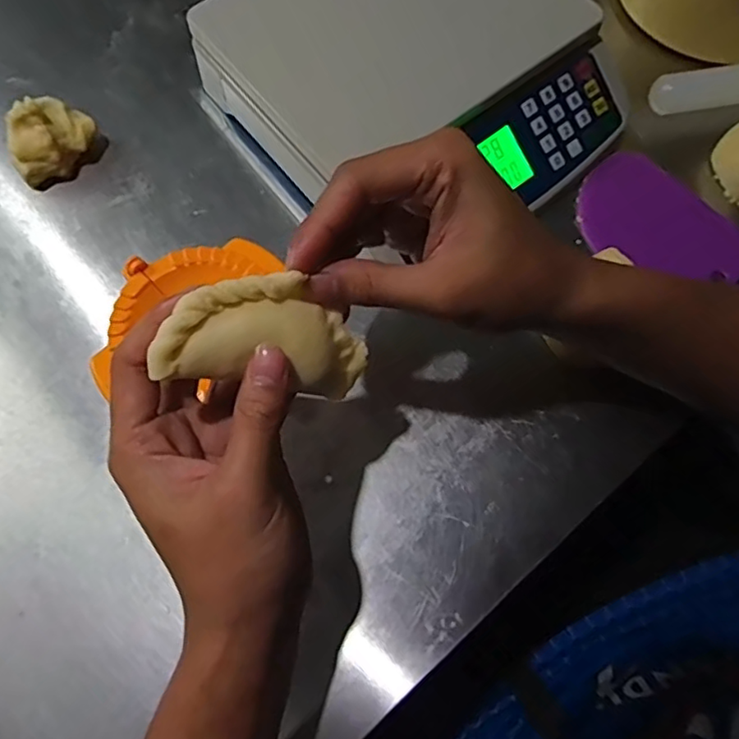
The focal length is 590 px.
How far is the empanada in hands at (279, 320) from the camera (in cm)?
25.0
